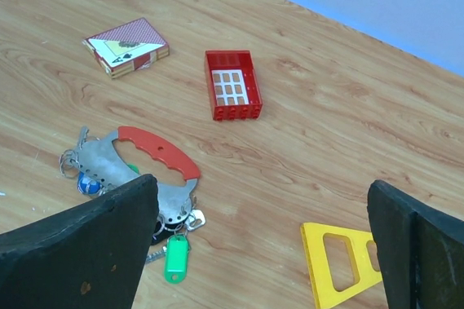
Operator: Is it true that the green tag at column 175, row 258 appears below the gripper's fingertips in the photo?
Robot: yes
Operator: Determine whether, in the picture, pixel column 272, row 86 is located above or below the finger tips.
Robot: above
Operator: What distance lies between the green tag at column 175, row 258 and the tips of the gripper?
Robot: 26.5 cm
